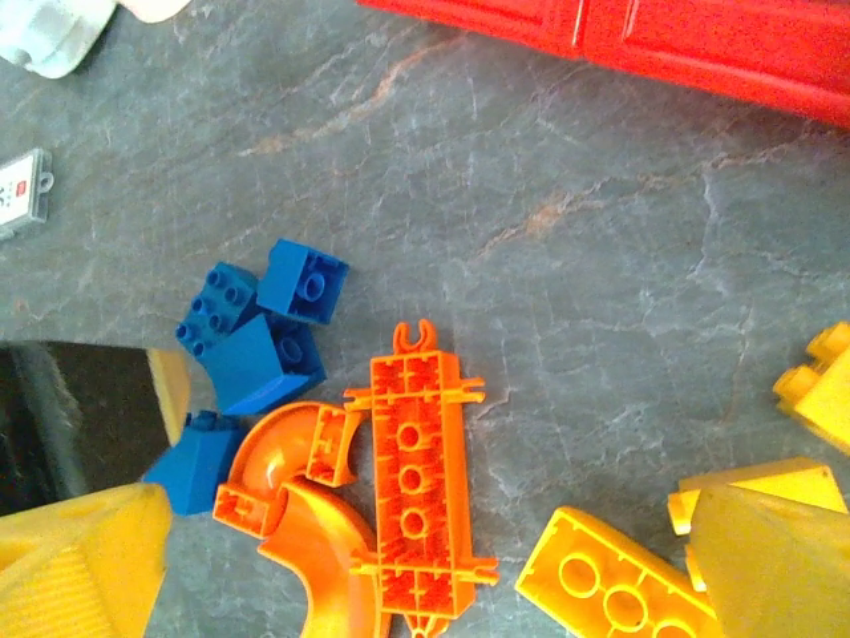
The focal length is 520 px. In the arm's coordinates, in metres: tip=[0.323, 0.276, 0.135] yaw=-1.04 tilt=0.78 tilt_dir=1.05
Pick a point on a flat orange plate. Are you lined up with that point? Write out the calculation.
Flat orange plate: at (413, 485)
Going straight down, the gripper lands at: (569, 464)
Error right in the image: about -0.057 m
Error up in the image: about -0.008 m
Image right, in the arm's axes = (cos(yaw), sin(yaw)) = (cos(-1.04), sin(-1.04)) = (0.506, -0.862)
Image up, in the arm's axes = (-sin(yaw), cos(yaw)) = (0.862, 0.506)
Move = error right * image right + error up * image up = -0.057 * (0.506, -0.862) + (-0.008) * (0.862, 0.506) = (-0.036, 0.045) m
Goal = tip + move = (0.323, 0.276) + (-0.036, 0.045) = (0.287, 0.321) m
Distance to move = sqrt((-0.036)^2 + 0.045^2) = 0.058 m
Lined up (within 0.02 m)? 0.058 >= 0.02, so no
